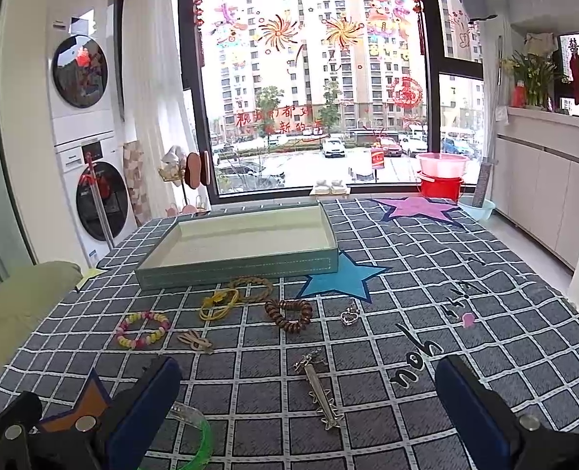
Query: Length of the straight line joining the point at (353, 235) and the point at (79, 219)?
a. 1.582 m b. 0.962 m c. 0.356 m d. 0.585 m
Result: a
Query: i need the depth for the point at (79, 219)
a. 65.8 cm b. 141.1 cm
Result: b
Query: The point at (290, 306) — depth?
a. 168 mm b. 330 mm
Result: b
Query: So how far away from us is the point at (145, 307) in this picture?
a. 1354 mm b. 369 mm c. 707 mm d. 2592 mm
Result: b
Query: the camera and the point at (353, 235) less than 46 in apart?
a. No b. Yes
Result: b
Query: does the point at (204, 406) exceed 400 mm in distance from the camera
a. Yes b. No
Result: b
